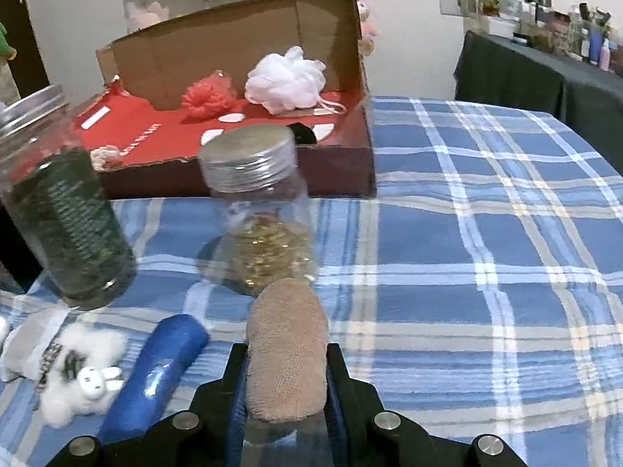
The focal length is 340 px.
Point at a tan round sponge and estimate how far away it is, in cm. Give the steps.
Position in the image: (287, 330)
Edge pixels: (248, 350), (325, 351)
Apparent size = √((325 - 248)² + (351 - 350)²) = 77 px
Actual size ≈ 2.4 cm
Depth = focal length × actual size / apparent size = 340 × 2.4 / 77 = 10.6 cm
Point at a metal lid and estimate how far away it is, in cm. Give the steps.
Position in the image: (253, 156)
Edge pixels: (201, 169), (295, 146)
Apparent size = √((295 - 201)² + (169 - 146)²) = 97 px
Actual size ≈ 3.9 cm
Depth = focal length × actual size / apparent size = 340 × 3.9 / 97 = 13.7 cm
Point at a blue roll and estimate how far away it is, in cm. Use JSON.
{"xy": [179, 337], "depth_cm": 14.6}
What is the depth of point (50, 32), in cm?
106.1
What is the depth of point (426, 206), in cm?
21.1
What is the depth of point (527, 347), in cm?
12.4
